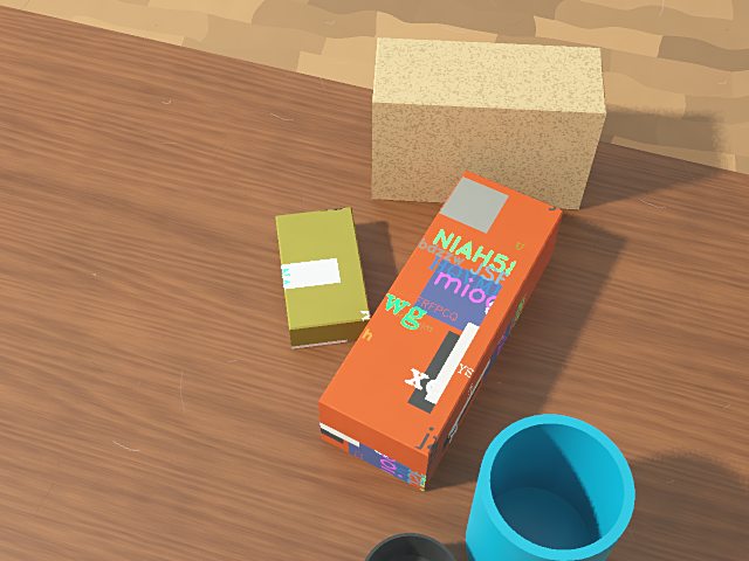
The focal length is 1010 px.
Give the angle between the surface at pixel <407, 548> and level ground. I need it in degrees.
83
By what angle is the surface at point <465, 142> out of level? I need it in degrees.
90
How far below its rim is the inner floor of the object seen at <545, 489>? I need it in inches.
3
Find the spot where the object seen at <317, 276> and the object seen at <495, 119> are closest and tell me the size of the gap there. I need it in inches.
1
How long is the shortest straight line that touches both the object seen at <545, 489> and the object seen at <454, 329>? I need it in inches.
1
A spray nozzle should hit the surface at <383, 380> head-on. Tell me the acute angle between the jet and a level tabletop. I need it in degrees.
90
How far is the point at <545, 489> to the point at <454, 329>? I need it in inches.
3
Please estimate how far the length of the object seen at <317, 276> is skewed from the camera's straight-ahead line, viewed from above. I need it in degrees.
9
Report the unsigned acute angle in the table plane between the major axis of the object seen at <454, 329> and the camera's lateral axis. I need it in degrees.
62
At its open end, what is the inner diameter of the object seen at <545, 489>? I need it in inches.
2
